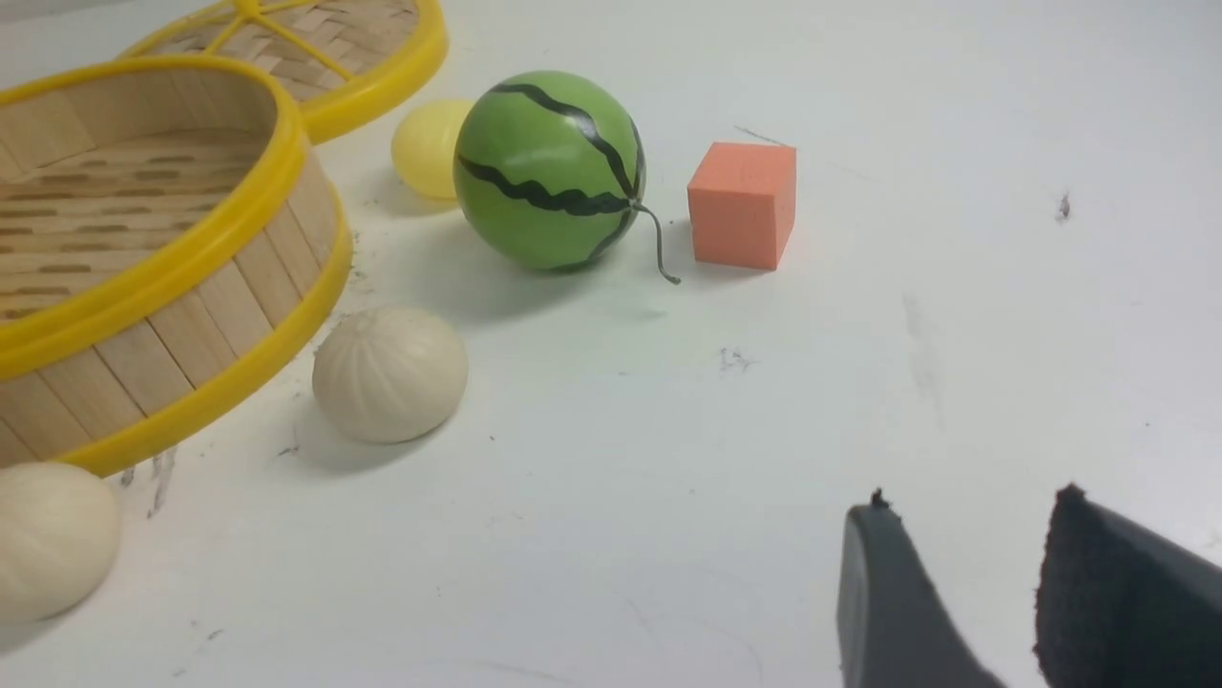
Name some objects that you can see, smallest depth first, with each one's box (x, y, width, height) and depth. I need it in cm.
- green toy watermelon: [453, 71, 226, 213], 31.7 cm
- orange cube: [687, 142, 109, 128], 32.9 cm
- bamboo steamer basket: [0, 56, 352, 420], 38.1 cm
- yellow toy lemon: [391, 99, 83, 101], 39.8 cm
- bamboo steamer basket: [123, 0, 325, 143], 49.4 cm

